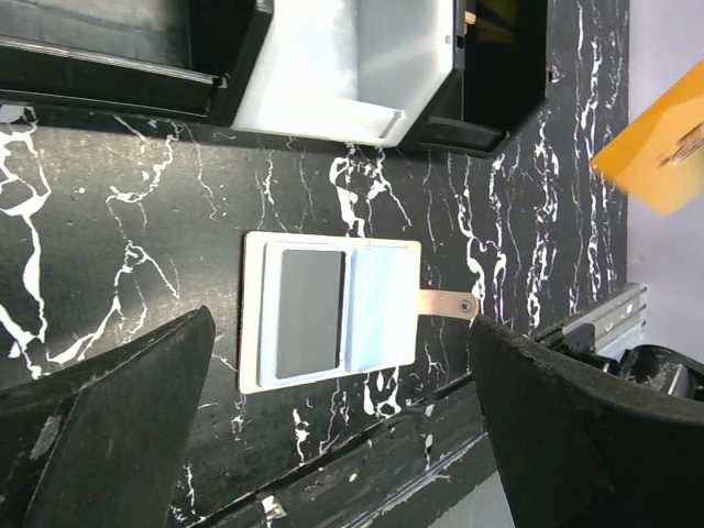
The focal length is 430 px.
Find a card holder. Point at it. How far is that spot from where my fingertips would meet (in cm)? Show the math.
Where the fingertips would meet: pixel (339, 322), depth ~ 14.9 cm
Card holder: pixel (380, 314), depth ~ 33.6 cm
Forward = object depth - fingertip depth = 33.6 - 14.9 = 18.7 cm
Right of the fingertips ~ 3.0 cm
Down from the fingertips ~ 1.8 cm
Distance = sqrt(forward**2 + right**2 + down**2) = sqrt(18.7**2 + 3.0**2 + 1.8**2) = 19.0 cm
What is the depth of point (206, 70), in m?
0.22
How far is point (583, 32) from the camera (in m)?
0.51
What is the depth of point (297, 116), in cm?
24.1
